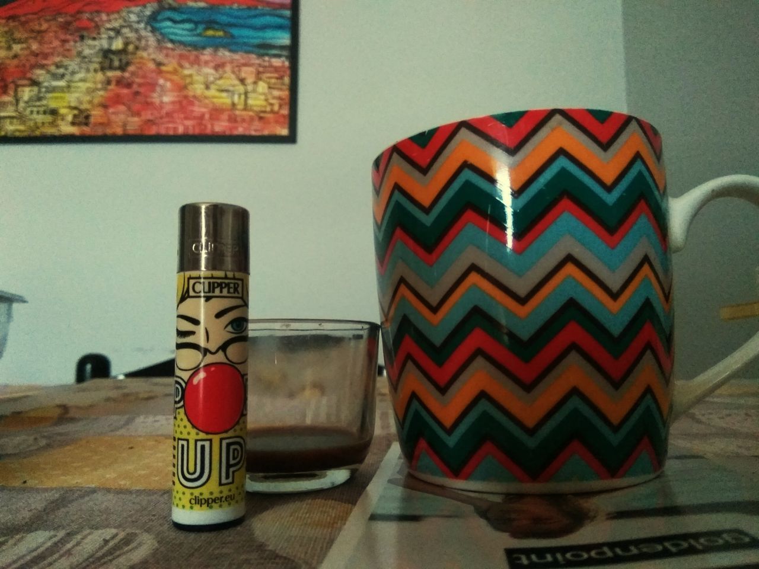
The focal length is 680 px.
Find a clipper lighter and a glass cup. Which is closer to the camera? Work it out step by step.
Clipper lighter: at (210, 367), depth ≈ 15.3 cm
Glass cup: at (309, 403), depth ≈ 19.5 cm
Compare the depths: 15.3 < 19.5
Closer to the camera: clipper lighter
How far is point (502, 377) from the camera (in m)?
0.159
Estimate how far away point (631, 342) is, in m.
0.160
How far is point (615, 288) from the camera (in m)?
0.158
